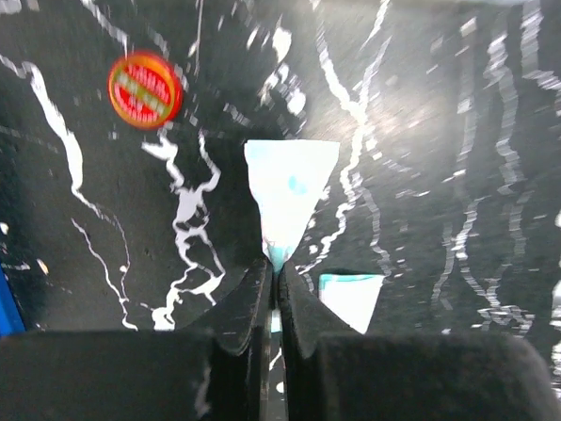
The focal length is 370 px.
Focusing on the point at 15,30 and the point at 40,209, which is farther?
the point at 40,209

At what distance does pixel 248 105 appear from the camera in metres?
0.144

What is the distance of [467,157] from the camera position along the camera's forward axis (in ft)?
0.528

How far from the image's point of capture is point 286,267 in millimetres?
128

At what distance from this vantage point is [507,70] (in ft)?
0.474

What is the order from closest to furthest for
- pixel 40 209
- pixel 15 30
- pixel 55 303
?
pixel 15 30
pixel 40 209
pixel 55 303

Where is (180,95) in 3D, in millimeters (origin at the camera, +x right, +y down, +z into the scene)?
(-37, -42, 137)

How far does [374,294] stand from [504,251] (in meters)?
0.070

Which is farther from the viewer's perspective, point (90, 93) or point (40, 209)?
point (40, 209)

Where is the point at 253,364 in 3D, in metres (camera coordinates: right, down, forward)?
(-0.004, 0.025, 0.060)

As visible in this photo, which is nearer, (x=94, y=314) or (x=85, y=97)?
(x=85, y=97)

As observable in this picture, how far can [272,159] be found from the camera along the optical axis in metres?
0.119

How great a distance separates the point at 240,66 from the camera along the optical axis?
13.8 centimetres

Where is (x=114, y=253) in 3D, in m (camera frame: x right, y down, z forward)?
(-0.078, 0.020, 0.172)

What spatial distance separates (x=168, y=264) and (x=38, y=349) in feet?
0.485

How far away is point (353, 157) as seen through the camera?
0.157m

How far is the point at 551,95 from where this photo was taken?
150mm

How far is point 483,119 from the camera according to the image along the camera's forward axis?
0.502 ft

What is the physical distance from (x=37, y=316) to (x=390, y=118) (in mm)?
196

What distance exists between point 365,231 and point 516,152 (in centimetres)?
7.4

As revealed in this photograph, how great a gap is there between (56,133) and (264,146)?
8.7 cm

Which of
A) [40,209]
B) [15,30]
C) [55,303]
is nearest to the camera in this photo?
[15,30]

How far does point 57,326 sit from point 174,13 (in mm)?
164
